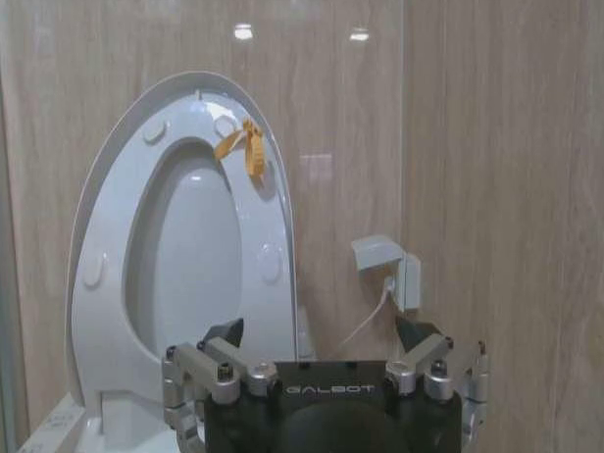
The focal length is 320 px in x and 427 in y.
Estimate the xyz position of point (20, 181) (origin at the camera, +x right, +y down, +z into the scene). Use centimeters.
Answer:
(-77.4, -9.2, 88.3)

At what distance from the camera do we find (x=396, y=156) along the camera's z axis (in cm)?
84.6

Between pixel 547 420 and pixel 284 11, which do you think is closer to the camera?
pixel 547 420

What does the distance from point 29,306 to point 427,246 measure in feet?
3.478

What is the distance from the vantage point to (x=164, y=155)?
58.9 centimetres

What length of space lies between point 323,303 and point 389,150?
1.173 feet

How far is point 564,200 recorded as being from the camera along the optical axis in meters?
0.319

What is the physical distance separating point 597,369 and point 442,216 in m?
0.326

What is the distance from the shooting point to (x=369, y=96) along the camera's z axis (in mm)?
843

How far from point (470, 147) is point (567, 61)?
0.594ft

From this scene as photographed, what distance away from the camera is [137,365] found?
1.764 ft

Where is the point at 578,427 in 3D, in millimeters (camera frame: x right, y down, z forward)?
(273, 149, 304)

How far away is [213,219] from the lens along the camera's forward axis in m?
0.613

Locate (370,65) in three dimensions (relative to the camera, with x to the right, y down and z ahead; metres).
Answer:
(0.181, -0.321, 0.839)

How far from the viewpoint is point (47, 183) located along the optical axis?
0.884 meters

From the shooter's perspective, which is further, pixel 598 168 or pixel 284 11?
pixel 284 11

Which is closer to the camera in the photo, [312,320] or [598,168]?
[598,168]

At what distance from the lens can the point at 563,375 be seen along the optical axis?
320 mm

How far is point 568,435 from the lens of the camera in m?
0.317

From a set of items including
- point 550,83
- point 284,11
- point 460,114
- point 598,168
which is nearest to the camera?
point 598,168

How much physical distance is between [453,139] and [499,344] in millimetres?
267

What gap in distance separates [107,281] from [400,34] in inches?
31.36

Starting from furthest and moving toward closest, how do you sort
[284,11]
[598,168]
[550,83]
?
[284,11], [550,83], [598,168]
